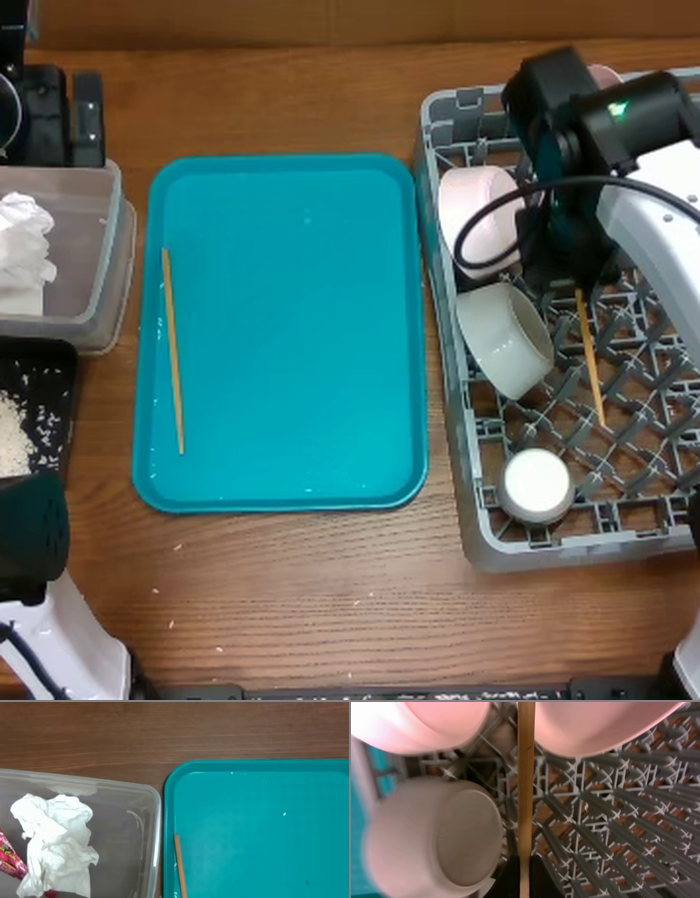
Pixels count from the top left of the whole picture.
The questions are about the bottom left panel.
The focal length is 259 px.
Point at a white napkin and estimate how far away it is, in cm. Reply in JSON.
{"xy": [56, 846], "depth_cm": 32.7}
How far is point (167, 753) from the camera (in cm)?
40.3
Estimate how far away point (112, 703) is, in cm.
41.5
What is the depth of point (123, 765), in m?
0.404
